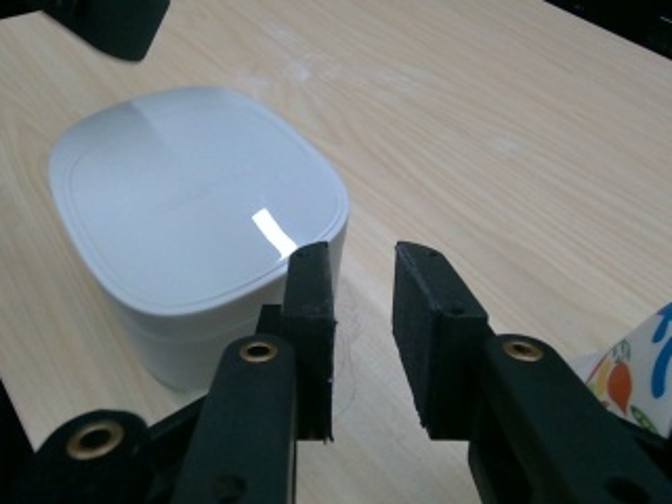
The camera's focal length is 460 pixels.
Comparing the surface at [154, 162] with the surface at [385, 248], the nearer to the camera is the surface at [154, 162].
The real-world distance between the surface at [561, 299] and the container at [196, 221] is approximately 220 millimeters.
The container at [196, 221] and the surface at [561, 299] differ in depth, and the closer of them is the container at [196, 221].
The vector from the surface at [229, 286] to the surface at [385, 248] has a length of 169 millimeters.
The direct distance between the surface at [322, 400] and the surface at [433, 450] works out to 150 millimeters.
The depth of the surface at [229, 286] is 111 millimeters.
